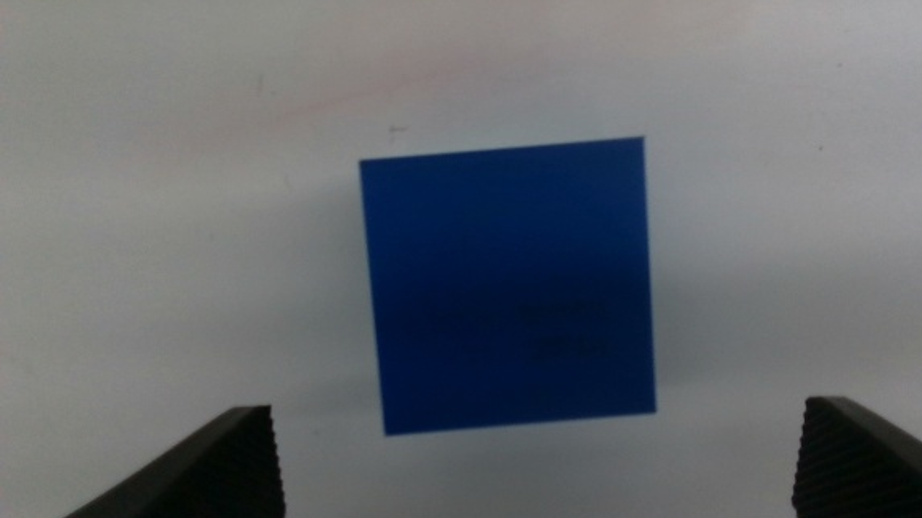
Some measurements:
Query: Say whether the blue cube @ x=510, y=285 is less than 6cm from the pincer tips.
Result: yes
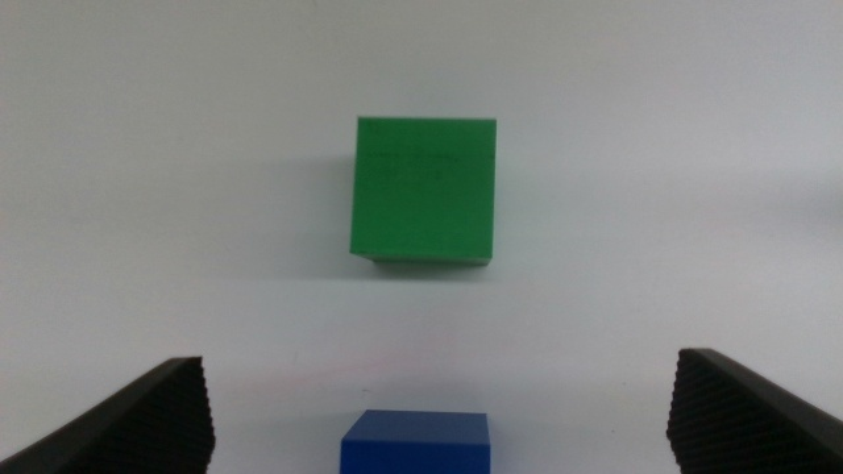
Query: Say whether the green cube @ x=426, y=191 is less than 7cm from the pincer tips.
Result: no
